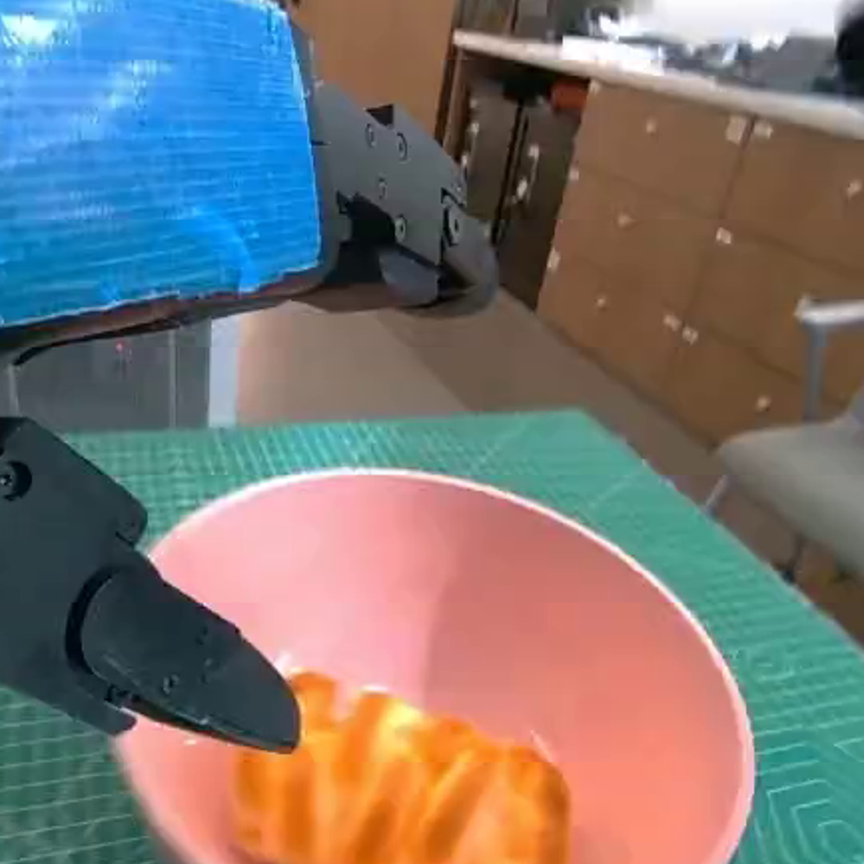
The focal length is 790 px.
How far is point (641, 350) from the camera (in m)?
2.153
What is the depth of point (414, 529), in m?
0.334
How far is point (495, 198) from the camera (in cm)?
276.0
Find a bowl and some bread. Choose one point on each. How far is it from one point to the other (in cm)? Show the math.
Bowl: pixel (543, 601), depth: about 31.4 cm
Bread: pixel (406, 799), depth: about 22.3 cm
Difference across the image: about 7.4 cm
Depth difference = 31.4 - 22.3 = 9.1 cm
Distance = sqrt(difference across the image^2 + depth difference^2) = sqrt(7.4^2 + 9.1^2) = 11.7 cm
